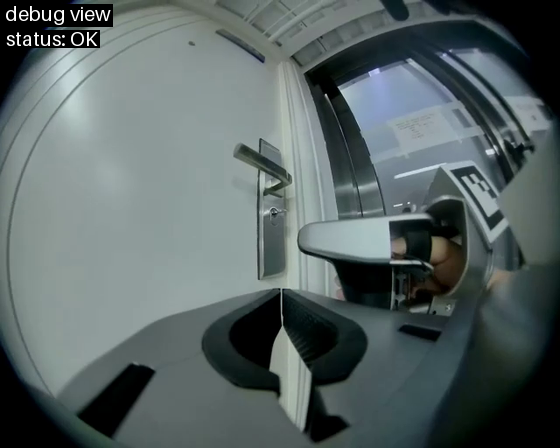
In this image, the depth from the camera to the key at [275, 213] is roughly 28.2 cm.
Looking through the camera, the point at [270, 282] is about 26.0 cm away.
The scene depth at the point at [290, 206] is 32.1 cm.
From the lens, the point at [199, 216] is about 18.3 cm away.
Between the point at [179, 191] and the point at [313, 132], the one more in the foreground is the point at [179, 191].
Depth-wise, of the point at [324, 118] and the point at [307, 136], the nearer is the point at [307, 136].
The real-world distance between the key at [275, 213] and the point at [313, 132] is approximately 37.4 cm.
